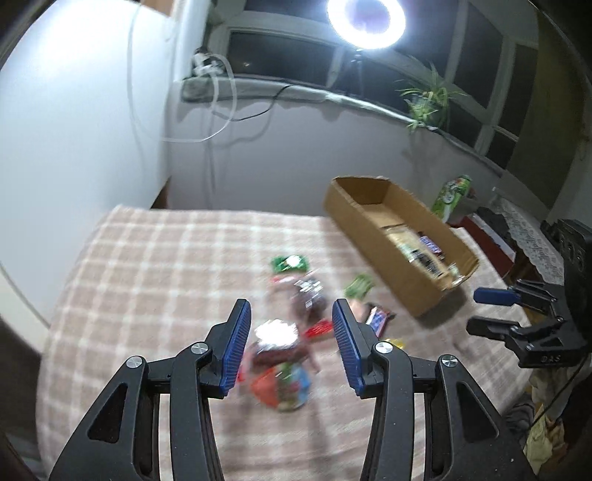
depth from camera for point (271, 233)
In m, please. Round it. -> 0.33m
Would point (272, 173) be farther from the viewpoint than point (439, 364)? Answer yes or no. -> yes
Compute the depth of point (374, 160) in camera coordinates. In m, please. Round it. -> 0.73m
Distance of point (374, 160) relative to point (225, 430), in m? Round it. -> 0.83m
